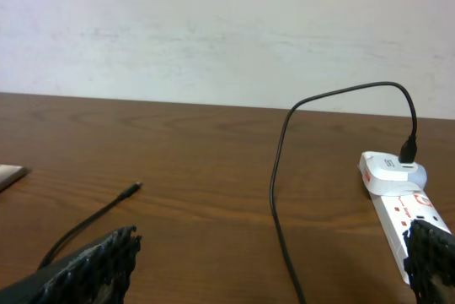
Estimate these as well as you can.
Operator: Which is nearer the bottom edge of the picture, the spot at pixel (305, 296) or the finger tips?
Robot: The spot at pixel (305, 296)
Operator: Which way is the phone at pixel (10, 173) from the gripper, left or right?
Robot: left
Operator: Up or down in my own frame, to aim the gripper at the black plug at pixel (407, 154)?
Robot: down
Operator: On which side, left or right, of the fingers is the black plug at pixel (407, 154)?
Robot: right
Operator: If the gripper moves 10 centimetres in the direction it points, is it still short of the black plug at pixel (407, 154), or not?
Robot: Yes
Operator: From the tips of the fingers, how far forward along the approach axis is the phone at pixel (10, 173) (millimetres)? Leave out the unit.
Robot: 251
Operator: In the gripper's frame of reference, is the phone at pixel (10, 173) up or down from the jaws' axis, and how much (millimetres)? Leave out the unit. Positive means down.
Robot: 112
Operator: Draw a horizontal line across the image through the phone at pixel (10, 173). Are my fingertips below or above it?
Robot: Below
